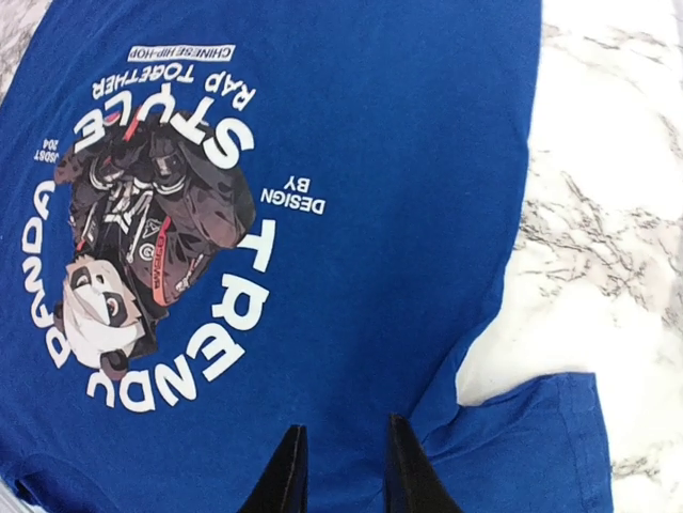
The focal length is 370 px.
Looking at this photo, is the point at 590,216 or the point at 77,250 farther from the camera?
the point at 77,250

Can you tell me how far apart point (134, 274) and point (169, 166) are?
70 millimetres

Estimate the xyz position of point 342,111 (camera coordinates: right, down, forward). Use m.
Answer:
(0.005, -0.079, 0.193)

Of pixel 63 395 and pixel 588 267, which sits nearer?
pixel 588 267

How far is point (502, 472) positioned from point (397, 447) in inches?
5.27

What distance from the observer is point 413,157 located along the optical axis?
18.5 centimetres

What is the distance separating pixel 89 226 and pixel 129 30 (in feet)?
0.523

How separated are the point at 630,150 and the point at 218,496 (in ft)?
1.087

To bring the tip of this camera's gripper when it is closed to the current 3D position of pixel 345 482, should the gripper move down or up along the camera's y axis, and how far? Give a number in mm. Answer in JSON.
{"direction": "down", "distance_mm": 73}

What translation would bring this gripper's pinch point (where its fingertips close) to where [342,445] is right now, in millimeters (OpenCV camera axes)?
(4, 49, 85)

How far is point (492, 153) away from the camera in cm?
17.9

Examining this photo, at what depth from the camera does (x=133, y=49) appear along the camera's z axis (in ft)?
0.728

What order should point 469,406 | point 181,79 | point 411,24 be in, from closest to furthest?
1. point 469,406
2. point 411,24
3. point 181,79

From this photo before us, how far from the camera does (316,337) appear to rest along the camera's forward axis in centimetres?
18.6

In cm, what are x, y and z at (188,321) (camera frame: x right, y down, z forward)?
(-8.3, 3.8, 19.8)

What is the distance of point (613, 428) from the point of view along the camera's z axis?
0.158 m

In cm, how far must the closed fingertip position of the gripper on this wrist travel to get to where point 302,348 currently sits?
9.4

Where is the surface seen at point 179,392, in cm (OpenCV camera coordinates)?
(-9.1, 8.2, 19.5)

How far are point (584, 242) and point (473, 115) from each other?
0.306 ft

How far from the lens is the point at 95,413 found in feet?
0.666

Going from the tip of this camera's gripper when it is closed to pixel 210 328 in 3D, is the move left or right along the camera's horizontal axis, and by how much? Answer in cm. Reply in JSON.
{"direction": "left", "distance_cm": 6.9}

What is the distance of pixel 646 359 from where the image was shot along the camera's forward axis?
0.519 feet

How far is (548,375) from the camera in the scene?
6.56 inches

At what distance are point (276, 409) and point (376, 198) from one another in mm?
124

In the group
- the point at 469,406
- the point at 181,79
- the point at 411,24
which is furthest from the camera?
the point at 181,79

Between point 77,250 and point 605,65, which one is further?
point 77,250

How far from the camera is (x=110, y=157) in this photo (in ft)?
0.713
